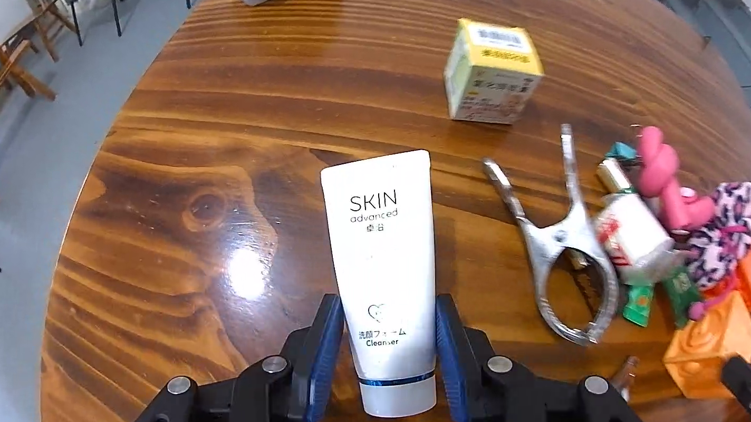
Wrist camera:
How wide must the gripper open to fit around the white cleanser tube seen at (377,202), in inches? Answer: 1.2 inches
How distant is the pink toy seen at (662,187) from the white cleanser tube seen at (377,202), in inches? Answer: 6.9 inches
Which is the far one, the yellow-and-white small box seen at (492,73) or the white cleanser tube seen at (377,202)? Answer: It would be the yellow-and-white small box.
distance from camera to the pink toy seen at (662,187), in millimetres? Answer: About 143 millimetres from the camera.
